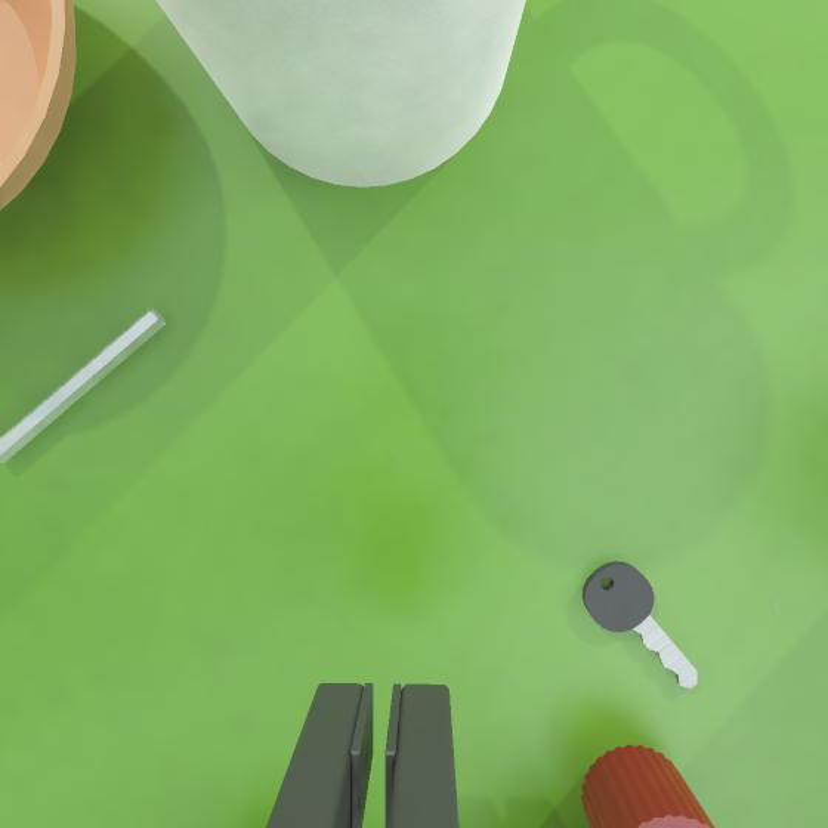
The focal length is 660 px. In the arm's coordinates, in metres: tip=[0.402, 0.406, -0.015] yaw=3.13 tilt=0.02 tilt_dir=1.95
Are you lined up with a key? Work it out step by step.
Key: pixel (633, 612)
Where the gripper would land: (392, 639)
Gap right in the picture: about 0.070 m
Gap up in the picture: about 0.011 m
Picture right, in the arm's axes = (cos(yaw), sin(yaw)) = (cos(3.13), sin(3.13)) = (-1.000, 0.012)
Picture up, in the arm's axes = (-sin(yaw), cos(yaw)) = (-0.012, -1.000)
Move = gap right * picture right + gap up * picture up = 0.070 * (-1.000, 0.012) + 0.011 * (-0.012, -1.000) = (-0.070, -0.010) m
Target = tip + move = (0.402, 0.406) + (-0.070, -0.010) = (0.332, 0.396) m
Length of the move = sqrt((-0.070)^2 + (-0.010)^2) = 0.071 m
Lined up (within 0.02 m)? 0.071 >= 0.02, so no
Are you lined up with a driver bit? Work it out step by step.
Driver bit: pixel (80, 383)
Where the gripper would land: (392, 639)
Gap right in the picture: about -0.090 m
Gap up in the picture: about 0.076 m
Picture right, in the arm's axes = (cos(yaw), sin(yaw)) = (cos(3.13), sin(3.13)) = (-1.000, 0.012)
Picture up, in the arm's axes = (-sin(yaw), cos(yaw)) = (-0.012, -1.000)
Move = gap right * picture right + gap up * picture up = -0.090 * (-1.000, 0.012) + 0.076 * (-0.012, -1.000) = (0.089, -0.077) m
Target = tip + move = (0.402, 0.406) + (0.089, -0.077) = (0.491, 0.329) m
Length of the move = sqrt(0.089^2 + (-0.077)^2) = 0.118 m
Lined up (within 0.02 m)? 0.118 >= 0.02, so no
